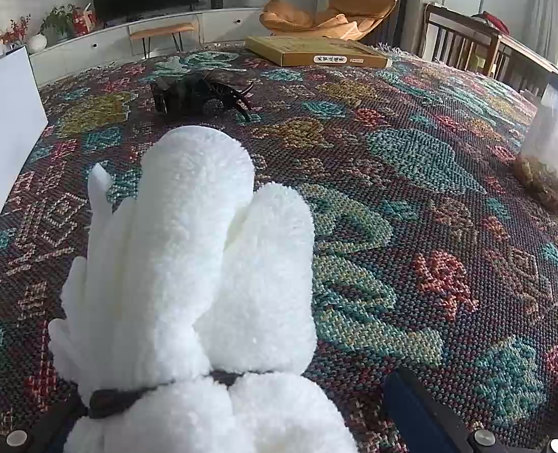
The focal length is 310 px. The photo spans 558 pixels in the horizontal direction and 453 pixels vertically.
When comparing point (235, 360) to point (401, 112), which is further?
point (401, 112)

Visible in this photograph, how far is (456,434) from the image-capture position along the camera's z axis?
6.3cm

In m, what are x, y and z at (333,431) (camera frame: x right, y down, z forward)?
(0.013, 0.045, 0.059)

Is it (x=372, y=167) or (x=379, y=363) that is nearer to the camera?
(x=379, y=363)

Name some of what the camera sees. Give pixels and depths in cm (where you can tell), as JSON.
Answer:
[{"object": "dark band", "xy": [122, 396]}, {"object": "rolled white towel", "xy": [194, 338], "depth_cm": 6.7}, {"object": "patterned woven tablecloth", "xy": [423, 215], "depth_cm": 18.6}, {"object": "small black gadget", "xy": [199, 93], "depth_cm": 24.5}, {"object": "flat cardboard box", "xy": [316, 52], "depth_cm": 39.8}]

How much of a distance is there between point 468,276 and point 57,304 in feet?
0.71

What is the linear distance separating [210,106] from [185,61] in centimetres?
21.0

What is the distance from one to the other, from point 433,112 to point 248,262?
35.1 cm

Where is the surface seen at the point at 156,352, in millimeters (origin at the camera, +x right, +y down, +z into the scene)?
(-27, 27, 61)

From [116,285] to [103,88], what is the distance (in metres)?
0.38

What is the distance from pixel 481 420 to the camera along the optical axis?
0.10 metres

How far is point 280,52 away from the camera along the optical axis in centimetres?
38.7

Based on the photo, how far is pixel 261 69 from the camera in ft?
1.24

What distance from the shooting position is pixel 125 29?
200.6cm

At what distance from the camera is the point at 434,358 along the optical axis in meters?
0.12

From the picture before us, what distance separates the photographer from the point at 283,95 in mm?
308

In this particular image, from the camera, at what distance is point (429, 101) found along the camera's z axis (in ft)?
1.14

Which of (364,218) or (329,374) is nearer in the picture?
(329,374)
